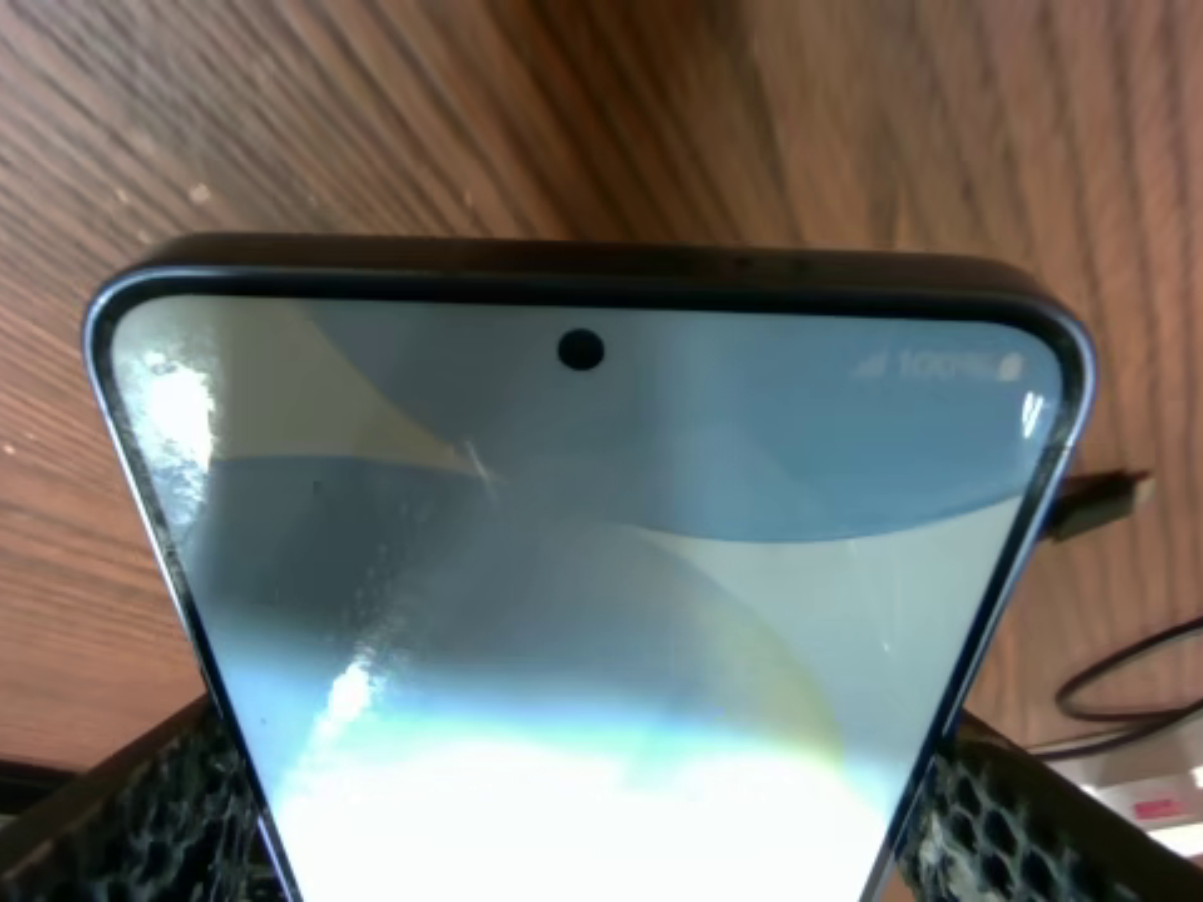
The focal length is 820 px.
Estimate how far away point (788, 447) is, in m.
0.064
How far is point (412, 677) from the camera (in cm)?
8.0
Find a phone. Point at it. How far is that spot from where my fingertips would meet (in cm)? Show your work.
Where the fingertips would meet: pixel (588, 740), depth ≈ 9.5 cm
Phone: pixel (590, 499), depth ≈ 6.8 cm
Ahead = object depth − fingertip depth = 6.8 − 9.5 = -2.7 cm
Right of the fingertips ≈ 0.0 cm
Down from the fingertips ≈ -3.0 cm
Straight-line distance = √(ahead² + right² + down²) = √((-2.7)² + 0.0² + (-3.0)²) = 4.0 cm
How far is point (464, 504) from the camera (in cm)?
6.9
